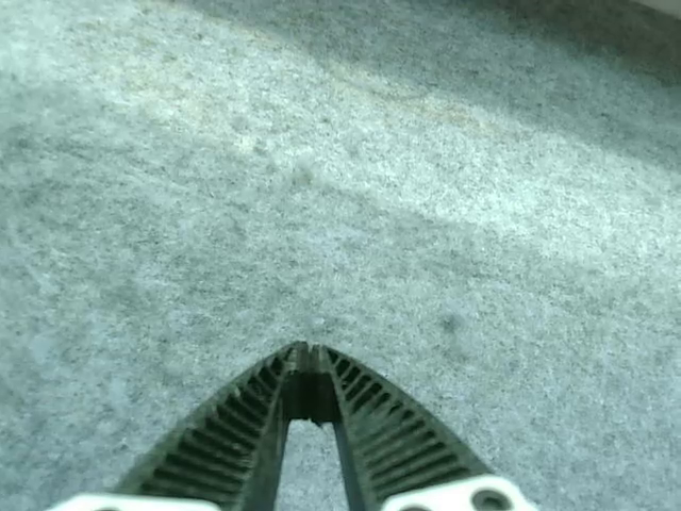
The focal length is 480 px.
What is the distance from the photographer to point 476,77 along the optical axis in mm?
268

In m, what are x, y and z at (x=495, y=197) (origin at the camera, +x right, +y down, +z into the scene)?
(0.070, -0.029, 0.235)

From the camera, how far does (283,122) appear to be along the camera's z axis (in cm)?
21.7

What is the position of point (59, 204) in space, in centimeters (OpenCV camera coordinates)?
(-10.5, -1.9, 17.2)

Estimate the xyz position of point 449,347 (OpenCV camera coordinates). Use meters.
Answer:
(0.039, 0.036, 0.193)

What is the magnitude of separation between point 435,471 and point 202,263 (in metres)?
0.123

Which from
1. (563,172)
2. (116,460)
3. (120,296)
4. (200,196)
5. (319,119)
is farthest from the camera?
(563,172)

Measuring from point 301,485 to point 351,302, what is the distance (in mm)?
67

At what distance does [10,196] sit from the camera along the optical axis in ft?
0.553

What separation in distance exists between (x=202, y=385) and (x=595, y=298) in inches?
6.99

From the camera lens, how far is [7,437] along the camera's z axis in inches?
5.51

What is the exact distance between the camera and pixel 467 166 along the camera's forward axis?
23.8 cm

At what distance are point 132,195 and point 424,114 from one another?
0.144 meters

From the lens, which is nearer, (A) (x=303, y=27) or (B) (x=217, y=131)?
(B) (x=217, y=131)

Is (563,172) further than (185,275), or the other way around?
(563,172)

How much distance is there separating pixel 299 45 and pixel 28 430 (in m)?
0.198

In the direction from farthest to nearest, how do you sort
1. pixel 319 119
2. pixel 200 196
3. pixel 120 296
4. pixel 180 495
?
1. pixel 319 119
2. pixel 200 196
3. pixel 120 296
4. pixel 180 495

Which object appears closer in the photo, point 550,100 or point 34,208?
point 34,208

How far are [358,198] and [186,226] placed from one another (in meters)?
0.073

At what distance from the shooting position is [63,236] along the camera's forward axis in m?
0.168

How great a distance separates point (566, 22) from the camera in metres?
0.320

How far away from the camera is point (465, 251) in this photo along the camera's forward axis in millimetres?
216

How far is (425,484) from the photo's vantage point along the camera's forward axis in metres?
0.081
